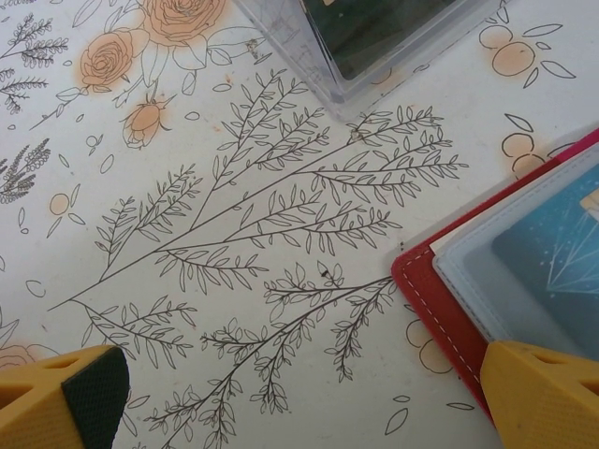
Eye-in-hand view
(1) Who is nearer to the camera, the holder located at x=433, y=303 or the point at x=235, y=166?
1. the holder located at x=433, y=303 2. the point at x=235, y=166
Solution: 1
(2) Given the point at x=29, y=390 and the point at x=509, y=173, return the one farther from the camera.
1. the point at x=29, y=390 2. the point at x=509, y=173
Solution: 2
(3) Estimate how far from the lens the point at x=400, y=235 is.
1. 3.0 cm 2. 5.8 cm 3. 11.4 cm
Solution: 3
(4) Distance between the holder located at x=433, y=303 and the point at x=29, y=390 please
1. 6.4 cm 2. 9.9 cm
Solution: 2
